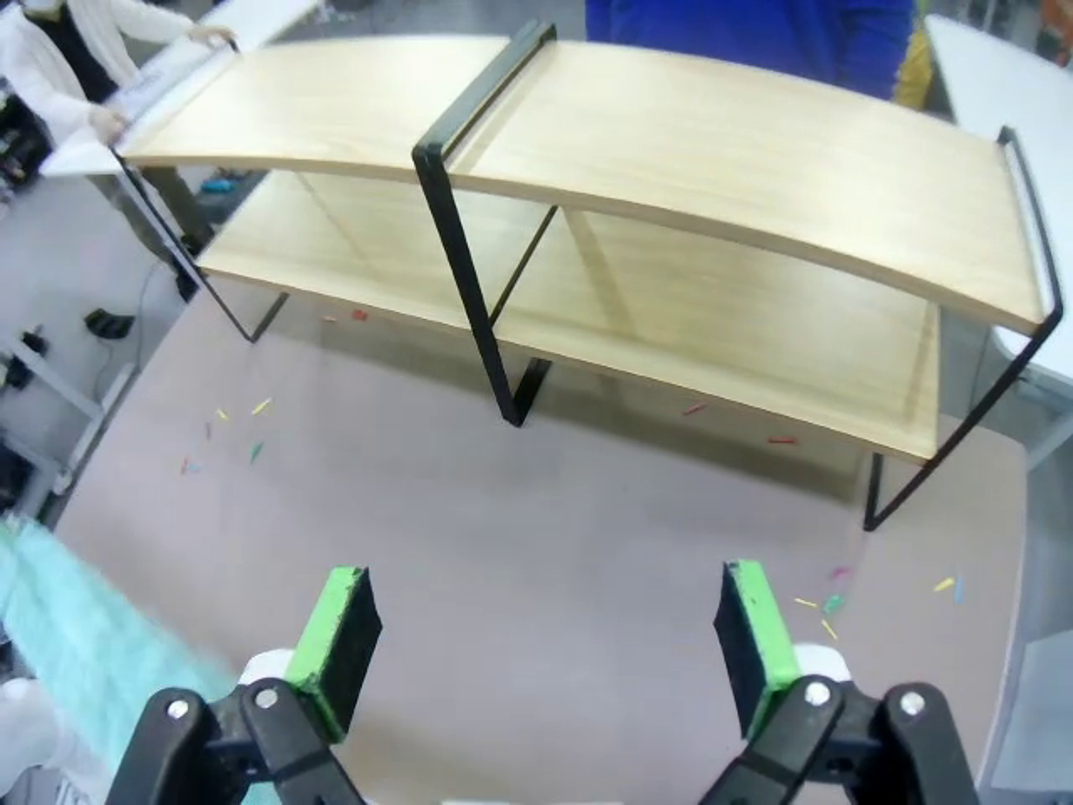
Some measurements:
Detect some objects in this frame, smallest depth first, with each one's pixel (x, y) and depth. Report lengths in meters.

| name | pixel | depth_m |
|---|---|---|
| wooden shelf | [891, 195] | 0.321 |
| wooden shelf | [793, 339] | 0.485 |
| wooden shelf | [369, 244] | 0.611 |

